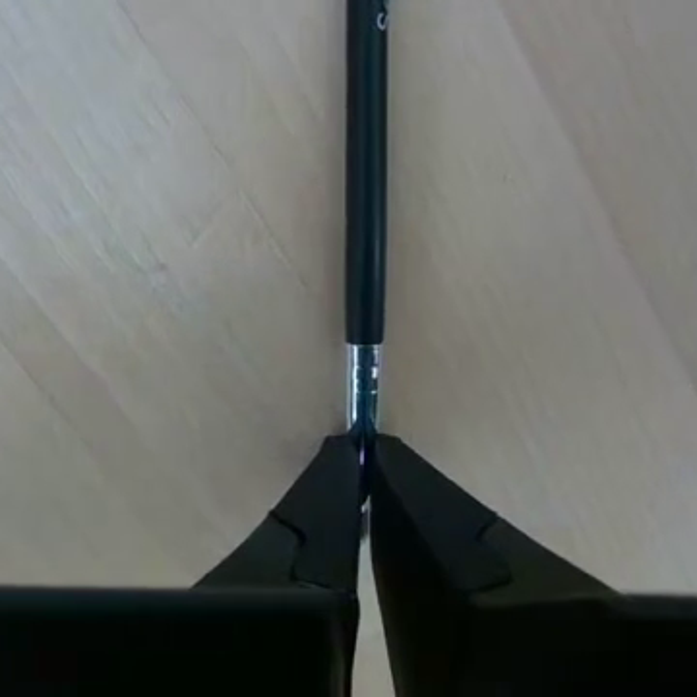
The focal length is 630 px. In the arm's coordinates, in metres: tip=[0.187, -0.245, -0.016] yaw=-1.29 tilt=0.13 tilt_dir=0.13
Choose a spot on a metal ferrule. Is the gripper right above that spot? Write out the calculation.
Metal ferrule: pixel (361, 380)
Where the gripper would land: (358, 463)
Error right in the picture: about 0.000 m
Error up in the picture: about 0.017 m
Picture right, in the arm's axes = (cos(yaw), sin(yaw)) = (cos(-1.29), sin(-1.29)) = (0.277, -0.961)
Picture up, in the arm's axes = (-sin(yaw), cos(yaw)) = (0.961, 0.277)
Move = error right * picture right + error up * picture up = 0.000 * (0.277, -0.961) + 0.017 * (0.961, 0.277) = (0.016, 0.005) m
Target = tip + move = (0.187, -0.245) + (0.016, 0.005) = (0.203, -0.240) m
Length of the move = sqrt(0.016^2 + 0.005^2) = 0.017 m
Lined up (within 0.02 m)? 0.017 < 0.02, so yes
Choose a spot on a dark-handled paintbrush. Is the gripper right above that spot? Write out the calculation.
Dark-handled paintbrush: pixel (368, 175)
Where the gripper would land: (358, 463)
Error right in the picture: about 0.000 m
Error up in the picture: about 0.049 m
Picture right, in the arm's axes = (cos(yaw), sin(yaw)) = (cos(-1.29), sin(-1.29)) = (0.277, -0.961)
Picture up, in the arm's axes = (-sin(yaw), cos(yaw)) = (0.961, 0.277)
Move = error right * picture right + error up * picture up = 0.000 * (0.277, -0.961) + 0.049 * (0.961, 0.277) = (0.047, 0.014) m
Target = tip + move = (0.187, -0.245) + (0.047, 0.014) = (0.234, -0.231) m
Length of the move = sqrt(0.047^2 + 0.014^2) = 0.049 m
Lined up (within 0.02 m)? 0.049 >= 0.02, so no
